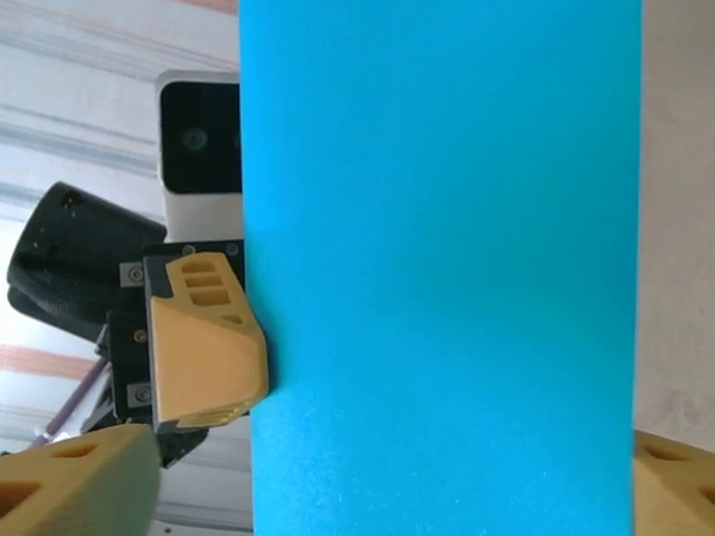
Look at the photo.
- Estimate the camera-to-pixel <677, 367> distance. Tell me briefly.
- 14.0 inches, roughly.
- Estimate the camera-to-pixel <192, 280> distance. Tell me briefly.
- Roughly 6.6 inches from the viewpoint.
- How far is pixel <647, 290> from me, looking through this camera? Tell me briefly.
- Somewhere near 15.6 inches.
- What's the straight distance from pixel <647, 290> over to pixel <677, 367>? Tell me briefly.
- It's about 2.5 inches.
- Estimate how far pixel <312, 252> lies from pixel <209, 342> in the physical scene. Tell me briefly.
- Best guess: 1.6 inches.
